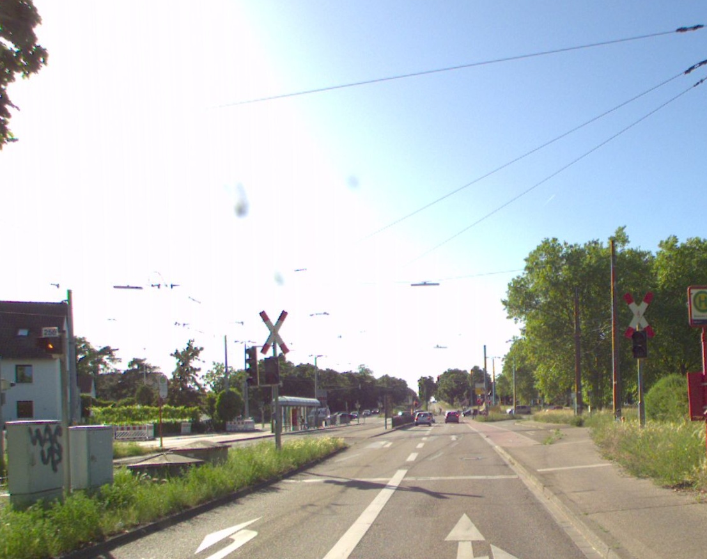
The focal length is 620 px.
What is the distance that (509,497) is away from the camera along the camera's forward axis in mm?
9600

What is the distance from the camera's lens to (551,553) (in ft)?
18.8

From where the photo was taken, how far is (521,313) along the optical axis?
55724mm

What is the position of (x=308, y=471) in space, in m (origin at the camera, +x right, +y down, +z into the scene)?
(-1.13, 4.84, 15.70)

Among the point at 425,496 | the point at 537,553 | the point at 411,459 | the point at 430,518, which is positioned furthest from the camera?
the point at 411,459

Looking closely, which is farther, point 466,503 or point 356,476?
point 356,476

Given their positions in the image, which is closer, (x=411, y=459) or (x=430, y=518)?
(x=430, y=518)

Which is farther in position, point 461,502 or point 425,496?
point 425,496

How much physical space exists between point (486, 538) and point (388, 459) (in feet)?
39.6

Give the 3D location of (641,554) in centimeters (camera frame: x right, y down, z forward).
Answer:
(264, 245, 504)

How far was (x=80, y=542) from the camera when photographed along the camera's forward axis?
6.94 meters

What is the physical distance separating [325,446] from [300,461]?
389 centimetres

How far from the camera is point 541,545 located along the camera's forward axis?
613cm

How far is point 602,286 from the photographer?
5132 cm

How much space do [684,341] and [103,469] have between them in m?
52.0

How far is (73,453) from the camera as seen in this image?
10.3 metres

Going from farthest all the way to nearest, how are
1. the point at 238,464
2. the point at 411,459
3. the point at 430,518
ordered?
1. the point at 411,459
2. the point at 238,464
3. the point at 430,518

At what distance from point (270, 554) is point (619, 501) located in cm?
477

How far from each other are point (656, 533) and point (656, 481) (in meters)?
3.76

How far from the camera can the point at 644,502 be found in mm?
7447

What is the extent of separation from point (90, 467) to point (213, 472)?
79.2 inches

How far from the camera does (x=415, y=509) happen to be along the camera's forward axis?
29.0 feet

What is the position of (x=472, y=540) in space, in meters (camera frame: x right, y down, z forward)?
(1.36, 2.90, 6.57)
